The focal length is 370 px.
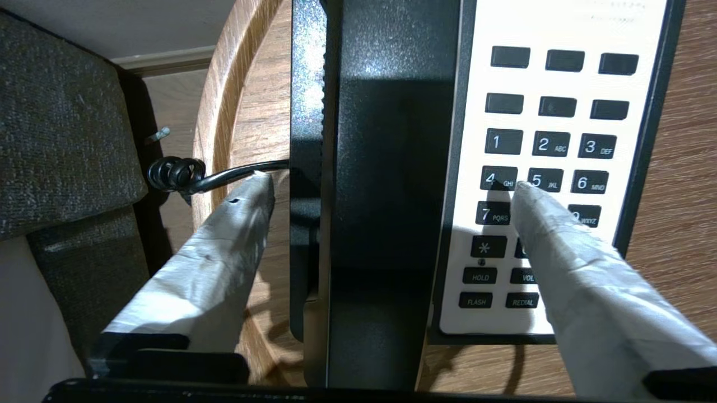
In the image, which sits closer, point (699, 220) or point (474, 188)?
point (474, 188)

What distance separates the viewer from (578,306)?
77 mm

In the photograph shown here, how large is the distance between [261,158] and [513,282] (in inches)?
5.33

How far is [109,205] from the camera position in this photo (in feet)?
1.778

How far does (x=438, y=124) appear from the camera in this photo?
106mm

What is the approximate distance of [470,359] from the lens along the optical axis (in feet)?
0.690

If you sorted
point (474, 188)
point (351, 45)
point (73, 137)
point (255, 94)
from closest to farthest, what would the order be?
point (351, 45) → point (474, 188) → point (255, 94) → point (73, 137)

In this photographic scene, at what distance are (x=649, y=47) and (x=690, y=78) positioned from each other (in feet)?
0.273

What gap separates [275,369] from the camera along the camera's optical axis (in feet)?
0.646

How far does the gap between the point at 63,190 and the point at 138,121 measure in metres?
0.315

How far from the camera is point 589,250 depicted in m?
0.084

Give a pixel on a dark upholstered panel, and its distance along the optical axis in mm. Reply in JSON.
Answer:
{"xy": [62, 129], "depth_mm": 465}

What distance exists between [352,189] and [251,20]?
12.0cm

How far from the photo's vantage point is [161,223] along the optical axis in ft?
2.591

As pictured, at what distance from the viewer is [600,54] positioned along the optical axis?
14.1cm

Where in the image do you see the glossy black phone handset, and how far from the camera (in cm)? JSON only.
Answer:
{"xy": [392, 196], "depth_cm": 11.0}

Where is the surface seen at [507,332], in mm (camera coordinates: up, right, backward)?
(-61, 71, -173)

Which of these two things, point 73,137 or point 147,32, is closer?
point 73,137

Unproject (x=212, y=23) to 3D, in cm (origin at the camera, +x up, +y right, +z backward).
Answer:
(30.7, -24.9, -60.1)
